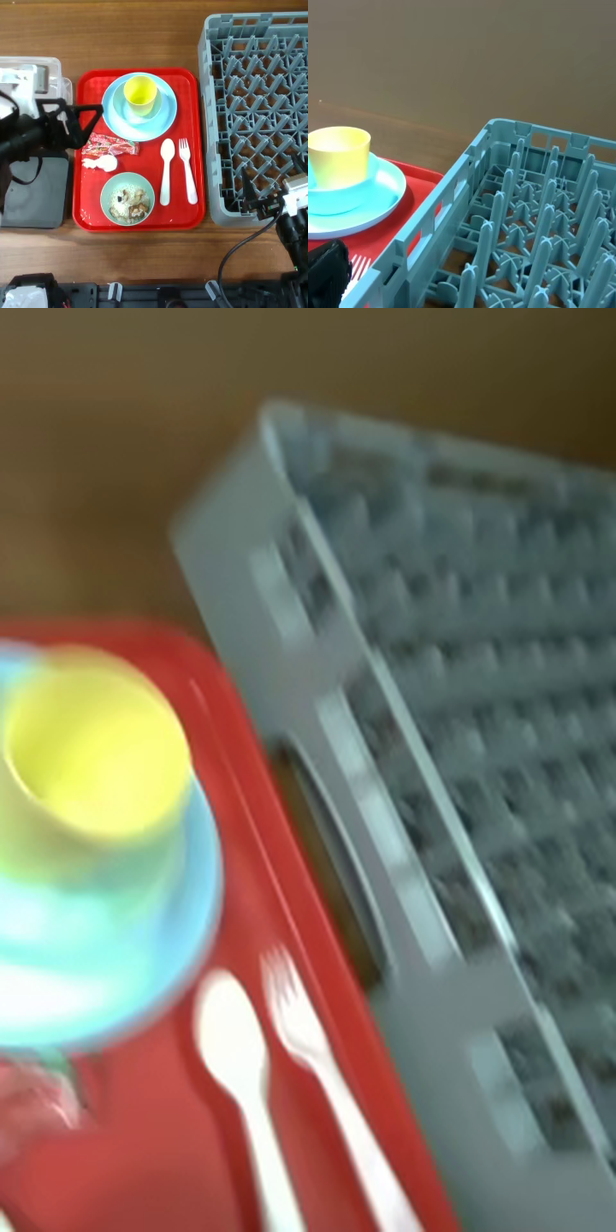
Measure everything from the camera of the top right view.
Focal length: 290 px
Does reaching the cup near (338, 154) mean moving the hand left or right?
Left
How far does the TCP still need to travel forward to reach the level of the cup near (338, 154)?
22.8 cm
